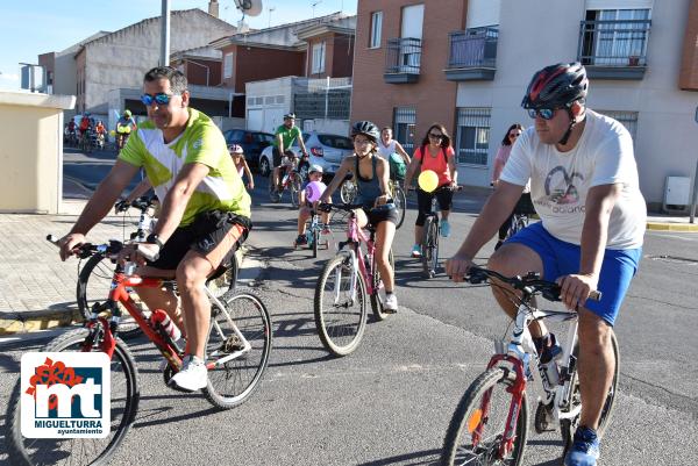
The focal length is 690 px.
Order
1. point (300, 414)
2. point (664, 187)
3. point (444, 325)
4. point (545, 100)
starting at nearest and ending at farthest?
1. point (545, 100)
2. point (300, 414)
3. point (444, 325)
4. point (664, 187)

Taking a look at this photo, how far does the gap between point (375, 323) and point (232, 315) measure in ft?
7.39

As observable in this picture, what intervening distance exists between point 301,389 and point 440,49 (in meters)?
22.8

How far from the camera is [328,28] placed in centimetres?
3538

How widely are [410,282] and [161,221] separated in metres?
5.06

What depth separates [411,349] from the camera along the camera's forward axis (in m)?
5.55

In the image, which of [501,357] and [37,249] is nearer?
[501,357]

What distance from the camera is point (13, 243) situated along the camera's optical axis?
342 inches

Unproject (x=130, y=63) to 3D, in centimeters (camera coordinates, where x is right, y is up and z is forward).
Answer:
(-2036, 1585, 6406)

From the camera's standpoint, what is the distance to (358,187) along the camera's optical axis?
6.45 m

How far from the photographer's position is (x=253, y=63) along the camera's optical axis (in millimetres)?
45375

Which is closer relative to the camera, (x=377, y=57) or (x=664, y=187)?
(x=664, y=187)

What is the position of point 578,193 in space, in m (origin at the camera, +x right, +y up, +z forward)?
(1.15, 0.20, 3.45)

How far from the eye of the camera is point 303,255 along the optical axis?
31.8 feet

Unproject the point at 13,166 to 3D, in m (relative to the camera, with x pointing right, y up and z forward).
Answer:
(-5.40, 1.07, 11.04)

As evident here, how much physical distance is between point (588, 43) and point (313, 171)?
1440cm

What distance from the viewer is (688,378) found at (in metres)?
5.11

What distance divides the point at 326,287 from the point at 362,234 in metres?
0.82

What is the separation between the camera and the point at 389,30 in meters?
28.2

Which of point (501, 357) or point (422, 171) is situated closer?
point (501, 357)

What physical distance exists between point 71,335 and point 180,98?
4.76 feet

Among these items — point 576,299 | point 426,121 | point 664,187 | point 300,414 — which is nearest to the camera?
point 576,299

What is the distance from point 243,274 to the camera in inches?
324
